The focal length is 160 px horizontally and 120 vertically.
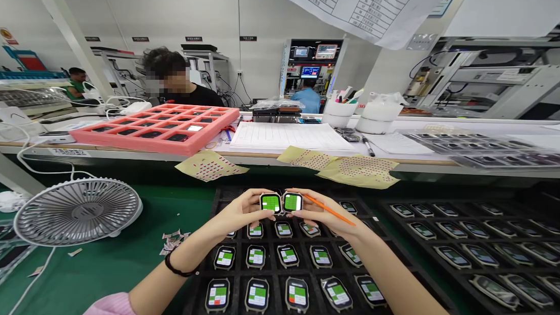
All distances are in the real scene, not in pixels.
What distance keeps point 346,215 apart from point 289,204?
9.3 cm

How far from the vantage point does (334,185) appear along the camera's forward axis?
610 mm

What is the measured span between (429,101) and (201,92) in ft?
5.459

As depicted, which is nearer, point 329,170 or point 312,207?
point 312,207

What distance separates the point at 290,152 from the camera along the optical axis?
14.07 inches

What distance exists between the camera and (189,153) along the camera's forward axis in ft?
1.058

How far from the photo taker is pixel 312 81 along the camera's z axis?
2292 mm

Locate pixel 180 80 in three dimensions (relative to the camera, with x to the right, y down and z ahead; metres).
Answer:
(-0.682, -0.704, 0.999)

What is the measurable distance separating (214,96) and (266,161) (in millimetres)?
967

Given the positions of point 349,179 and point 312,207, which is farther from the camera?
point 349,179

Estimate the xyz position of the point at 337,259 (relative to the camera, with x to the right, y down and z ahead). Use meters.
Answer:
(0.116, 0.281, 0.370)

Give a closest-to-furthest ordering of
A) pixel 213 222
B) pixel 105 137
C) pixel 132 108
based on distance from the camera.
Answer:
pixel 213 222 < pixel 105 137 < pixel 132 108

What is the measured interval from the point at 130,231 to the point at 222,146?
0.372m

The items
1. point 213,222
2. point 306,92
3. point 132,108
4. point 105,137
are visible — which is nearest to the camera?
point 213,222

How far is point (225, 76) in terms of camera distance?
106.09 inches

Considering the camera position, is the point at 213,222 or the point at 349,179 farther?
the point at 349,179

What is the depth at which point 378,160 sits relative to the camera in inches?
15.94

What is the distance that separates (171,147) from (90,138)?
0.210 meters

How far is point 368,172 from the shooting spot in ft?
1.418

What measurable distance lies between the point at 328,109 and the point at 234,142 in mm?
359

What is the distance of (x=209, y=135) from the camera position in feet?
1.275

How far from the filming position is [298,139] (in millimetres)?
442

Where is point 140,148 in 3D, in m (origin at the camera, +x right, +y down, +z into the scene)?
(-0.311, -0.028, 0.318)
